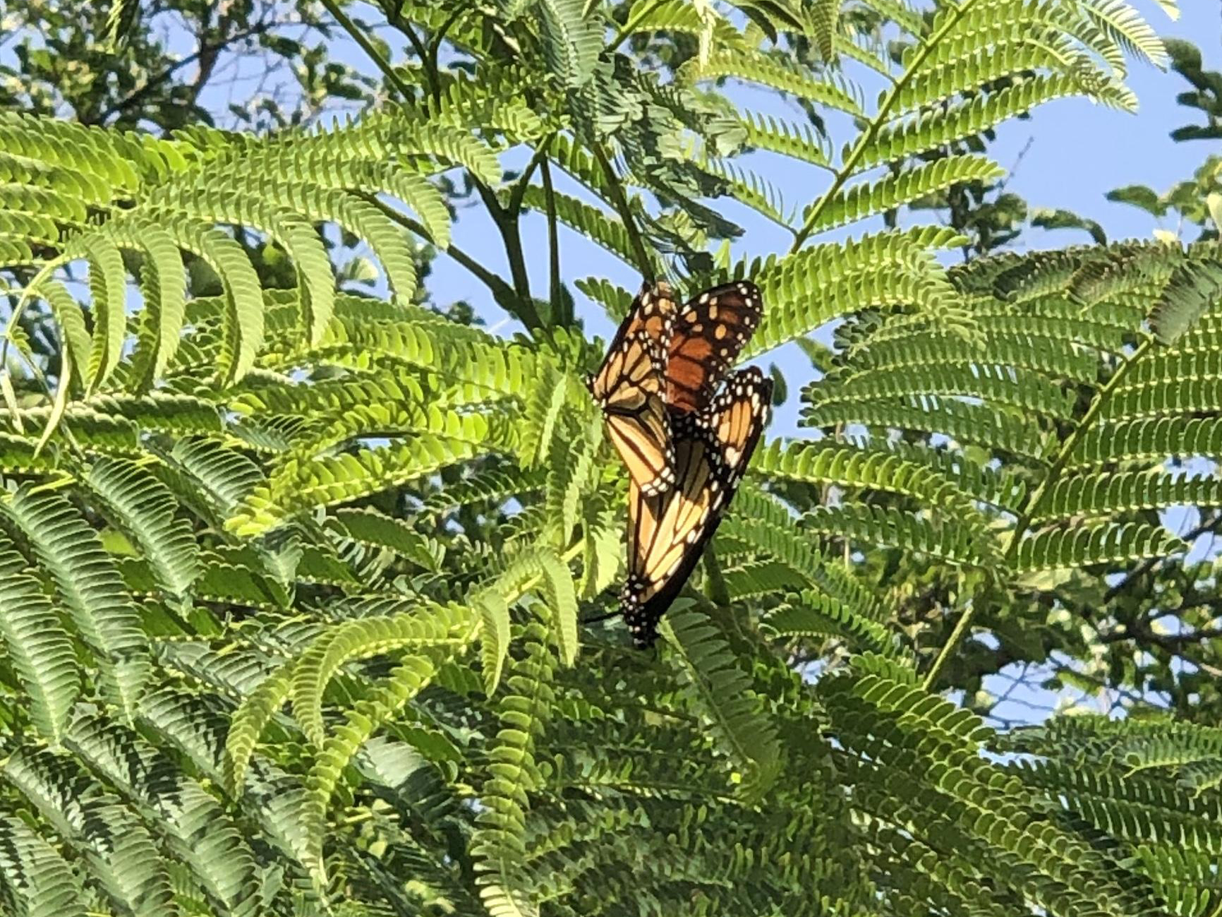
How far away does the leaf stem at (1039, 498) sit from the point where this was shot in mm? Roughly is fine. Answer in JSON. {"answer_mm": 682}
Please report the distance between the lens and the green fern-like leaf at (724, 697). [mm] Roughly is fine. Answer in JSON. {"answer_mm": 569}
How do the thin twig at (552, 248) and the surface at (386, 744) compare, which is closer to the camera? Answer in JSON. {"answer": "surface at (386, 744)"}
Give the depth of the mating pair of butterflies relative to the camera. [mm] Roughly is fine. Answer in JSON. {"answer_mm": 617}
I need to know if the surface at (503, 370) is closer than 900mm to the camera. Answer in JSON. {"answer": true}
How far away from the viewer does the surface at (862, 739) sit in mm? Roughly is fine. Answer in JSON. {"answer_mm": 607}
